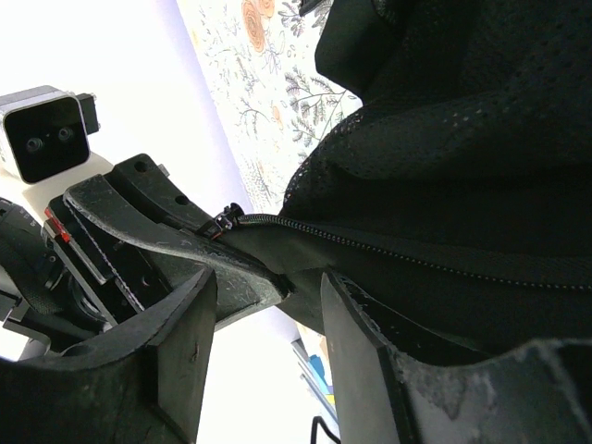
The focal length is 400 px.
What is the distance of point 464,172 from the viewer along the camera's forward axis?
120 mm

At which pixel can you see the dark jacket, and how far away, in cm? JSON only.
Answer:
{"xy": [476, 111], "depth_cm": 10.8}

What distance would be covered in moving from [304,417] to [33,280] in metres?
0.666

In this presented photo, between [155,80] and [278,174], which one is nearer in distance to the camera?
[278,174]

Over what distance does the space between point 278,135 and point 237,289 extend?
19.3 cm

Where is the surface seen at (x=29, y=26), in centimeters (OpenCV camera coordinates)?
(-36.4, -26.7, 52.0)

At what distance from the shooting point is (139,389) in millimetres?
62

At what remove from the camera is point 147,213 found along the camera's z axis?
206 millimetres

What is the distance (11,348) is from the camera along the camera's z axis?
22.60 inches

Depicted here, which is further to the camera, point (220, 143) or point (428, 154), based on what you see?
point (220, 143)

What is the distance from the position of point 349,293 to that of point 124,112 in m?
0.568

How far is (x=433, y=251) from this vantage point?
0.123 m

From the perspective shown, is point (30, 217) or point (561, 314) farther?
point (30, 217)

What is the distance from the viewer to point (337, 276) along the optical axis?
134mm

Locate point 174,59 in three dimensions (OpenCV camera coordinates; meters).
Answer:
(-0.183, -0.244, 0.591)

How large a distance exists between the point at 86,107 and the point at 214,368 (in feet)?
1.894

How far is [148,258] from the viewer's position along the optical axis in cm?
20.6

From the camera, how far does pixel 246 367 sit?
719 millimetres
